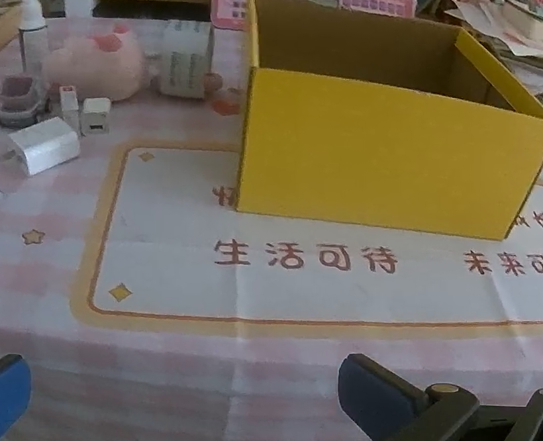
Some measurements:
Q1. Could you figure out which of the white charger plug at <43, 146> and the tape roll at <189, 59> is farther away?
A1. The tape roll

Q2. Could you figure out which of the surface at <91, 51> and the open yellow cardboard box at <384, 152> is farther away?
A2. The surface at <91, 51>

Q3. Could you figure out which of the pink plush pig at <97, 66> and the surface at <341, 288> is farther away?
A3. The pink plush pig at <97, 66>

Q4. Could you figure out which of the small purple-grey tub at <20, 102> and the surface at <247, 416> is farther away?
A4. The small purple-grey tub at <20, 102>

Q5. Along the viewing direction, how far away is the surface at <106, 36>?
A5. Roughly 17.1 in

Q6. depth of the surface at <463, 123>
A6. Roughly 13.0 in

